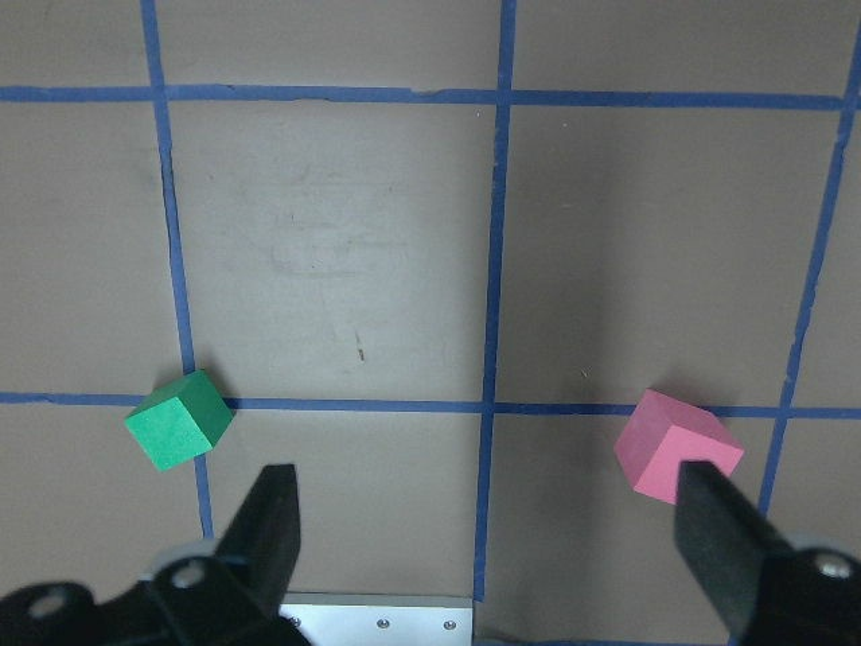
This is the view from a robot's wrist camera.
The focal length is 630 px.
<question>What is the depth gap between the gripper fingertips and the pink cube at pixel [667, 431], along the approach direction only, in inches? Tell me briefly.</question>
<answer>11.0 in in the pointing direction.</answer>
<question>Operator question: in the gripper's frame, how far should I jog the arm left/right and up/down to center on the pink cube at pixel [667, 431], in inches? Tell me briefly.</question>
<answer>The gripper should go 5.7 in right and 3.9 in down.</answer>
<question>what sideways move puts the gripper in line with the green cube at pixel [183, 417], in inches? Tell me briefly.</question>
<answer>For the green cube at pixel [183, 417]: 8.0 in left.</answer>
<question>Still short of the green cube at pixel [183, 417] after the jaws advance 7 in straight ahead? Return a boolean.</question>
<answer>True</answer>
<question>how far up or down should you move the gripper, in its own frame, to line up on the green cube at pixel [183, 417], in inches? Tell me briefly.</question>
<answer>It's 3.6 in down in the gripper's frame.</answer>
